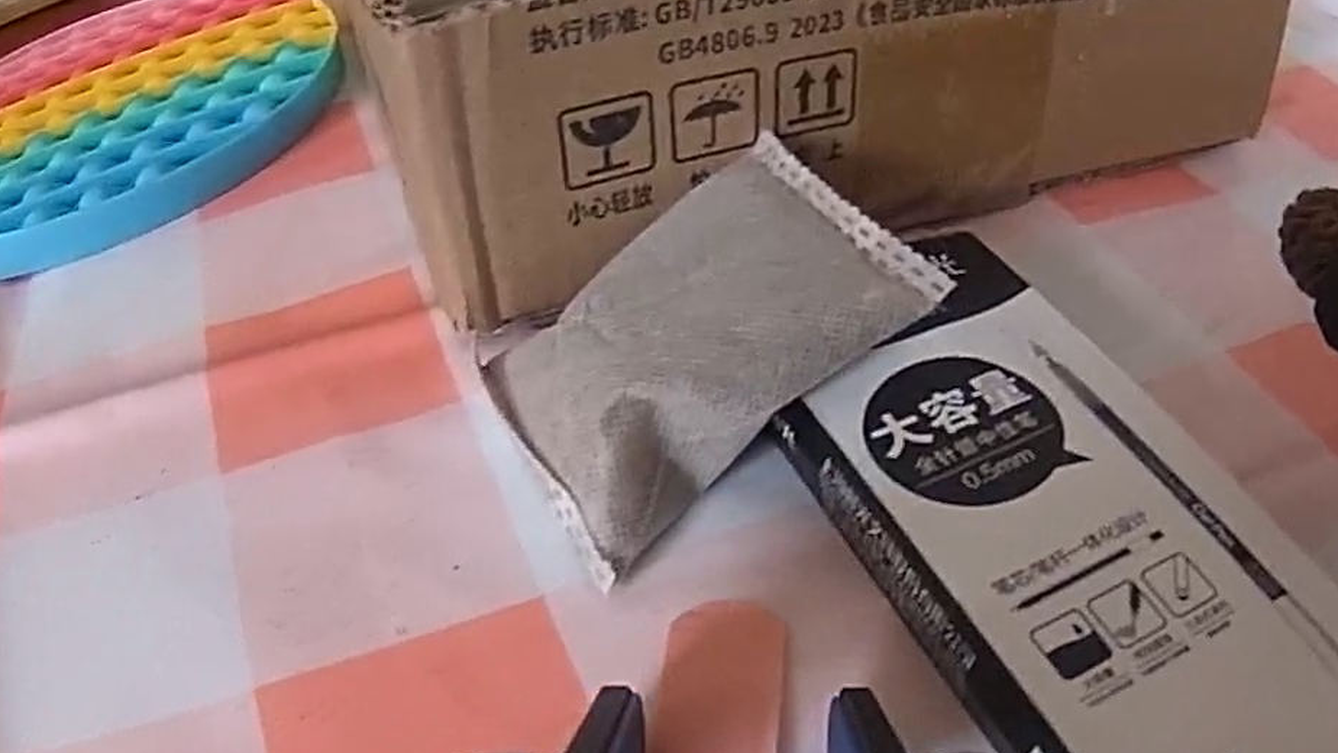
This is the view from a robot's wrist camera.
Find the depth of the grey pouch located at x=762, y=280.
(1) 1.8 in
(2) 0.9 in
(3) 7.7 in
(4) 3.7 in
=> 3
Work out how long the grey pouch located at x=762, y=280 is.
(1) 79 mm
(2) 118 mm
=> 1
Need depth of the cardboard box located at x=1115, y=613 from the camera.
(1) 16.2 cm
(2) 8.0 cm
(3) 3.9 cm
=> 1
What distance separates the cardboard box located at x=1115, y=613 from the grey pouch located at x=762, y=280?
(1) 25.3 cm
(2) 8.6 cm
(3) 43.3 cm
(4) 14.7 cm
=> 2
